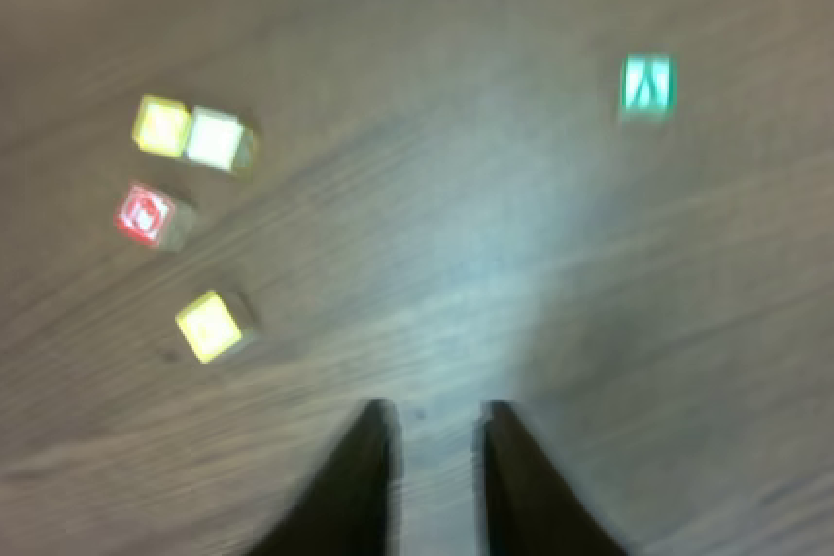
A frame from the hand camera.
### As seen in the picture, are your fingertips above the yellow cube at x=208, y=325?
No.

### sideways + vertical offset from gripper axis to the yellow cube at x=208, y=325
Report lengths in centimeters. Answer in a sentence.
The alignment correction needed for the yellow cube at x=208, y=325 in the tool frame is 13.5 centimeters to the left and 15.0 centimeters down.

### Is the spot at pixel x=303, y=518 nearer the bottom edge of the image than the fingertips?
Yes.

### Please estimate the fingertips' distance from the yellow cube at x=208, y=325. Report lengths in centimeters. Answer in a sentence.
Distance from the claw tips to the yellow cube at x=208, y=325 is estimated at 31.1 centimeters.

